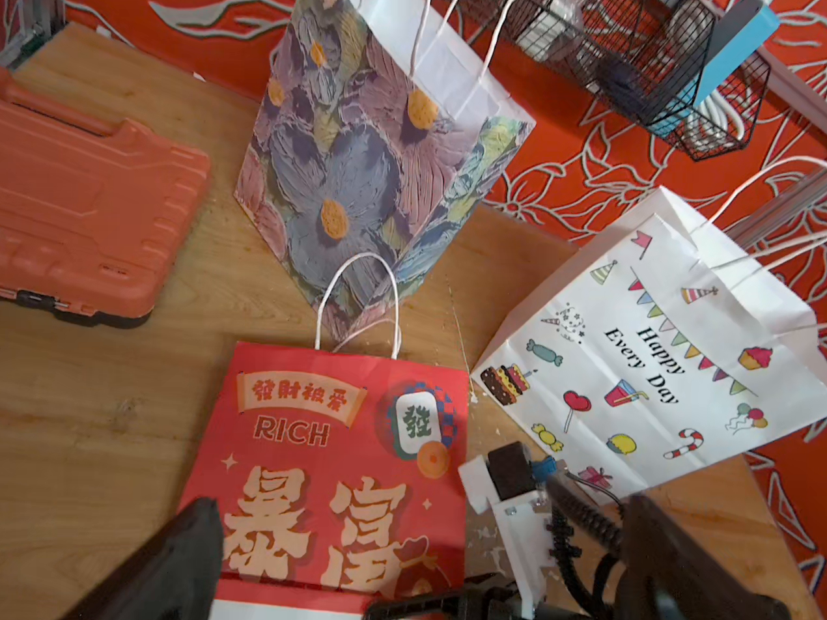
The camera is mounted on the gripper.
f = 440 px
Q: What's the remaining forward stroke to the red bag at [331, 449] (centimetres)?
A: 18.1
Q: What's the lateral misalignment of the red bag at [331, 449] relative to the jaws (centimetres)? Use signs: + is right.
A: -6.8
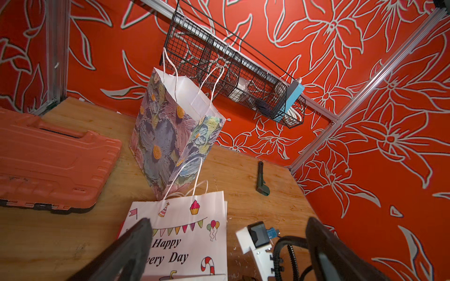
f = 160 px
Q: What's the remaining forward stroke to the bag at [180, 122] (centimetres)?
A: 25.5
Q: What's the lateral misalignment of the bag at [180, 122] relative to the jaws (centimetres)? Positive means right.
A: -10.2
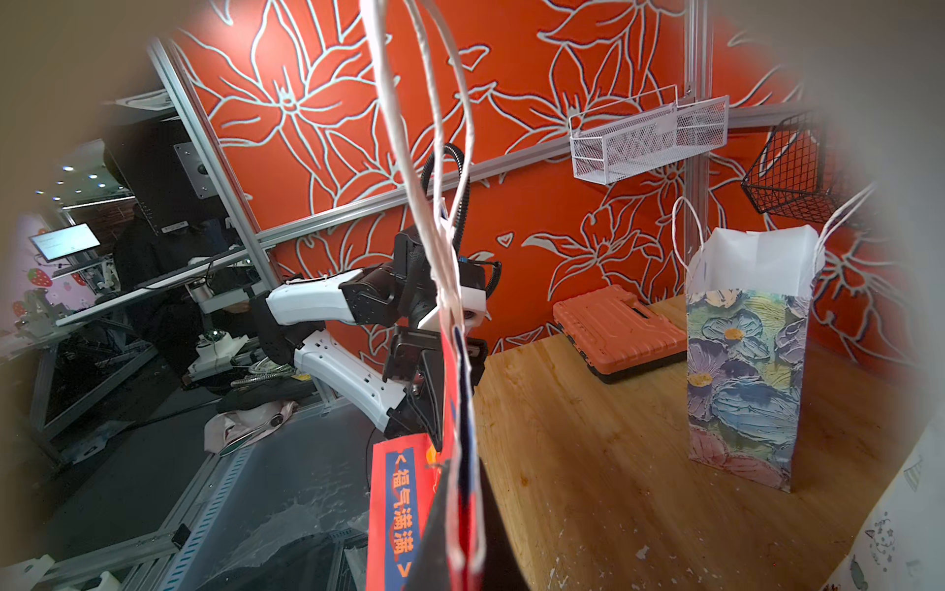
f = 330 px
Q: What's the remaining forward stroke to the bag at [763, 327] (centimetres)?
A: 25.4
Q: What's the lateral misalignment of the bag at [763, 327] relative to the jaws (centimetres)? Use signs: + is right.
A: +33.5
